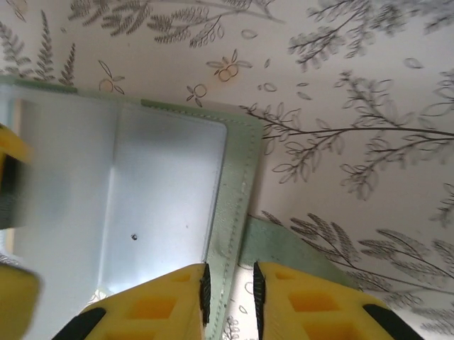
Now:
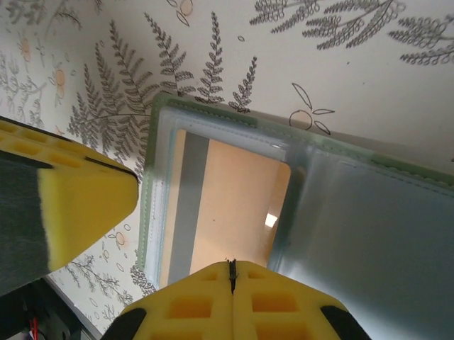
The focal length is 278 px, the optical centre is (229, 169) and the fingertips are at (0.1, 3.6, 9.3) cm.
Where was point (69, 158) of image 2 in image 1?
out of view
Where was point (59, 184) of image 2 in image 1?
out of view
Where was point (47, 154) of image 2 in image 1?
out of view
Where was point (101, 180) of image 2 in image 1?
out of view
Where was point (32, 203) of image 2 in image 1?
out of view
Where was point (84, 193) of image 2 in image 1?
out of view
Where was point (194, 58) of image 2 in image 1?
[31, 46]
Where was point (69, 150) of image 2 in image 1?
out of view
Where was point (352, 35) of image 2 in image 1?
[129, 26]
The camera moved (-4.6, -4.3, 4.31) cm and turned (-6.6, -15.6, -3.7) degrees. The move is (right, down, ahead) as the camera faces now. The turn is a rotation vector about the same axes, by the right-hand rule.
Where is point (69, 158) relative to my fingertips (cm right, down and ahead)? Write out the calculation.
In image 1: out of view, so can't triangulate
Depth by eye ≈ 10.0 cm
Right of the camera = (x - centre x) × depth / focal length = (69 - 229) × 10.0 / 278 = -5.8 cm
Down from the camera = (y - centre y) × depth / focal length = (158 - 169) × 10.0 / 278 = -0.4 cm
From the fingertips = (right, down, depth) - fingertips = (-5.8, -0.4, 10.0) - (0.1, 3.6, 9.3) = (-5.9, -4.0, 0.7) cm
Would closing now pinch that exact spot? no
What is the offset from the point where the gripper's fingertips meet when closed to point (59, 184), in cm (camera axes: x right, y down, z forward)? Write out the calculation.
In image 1: out of view, so can't triangulate
Depth by eye ≈ 8.4 cm
Right of the camera = (x - centre x) × depth / focal length = (59 - 229) × 8.4 / 278 = -5.1 cm
Down from the camera = (y - centre y) × depth / focal length = (184 - 169) × 8.4 / 278 = 0.5 cm
From the fingertips = (right, down, depth) - fingertips = (-5.1, 0.5, 8.4) - (0.1, 3.6, 9.3) = (-5.2, -3.1, -0.9) cm
Would closing now pinch that exact spot? no
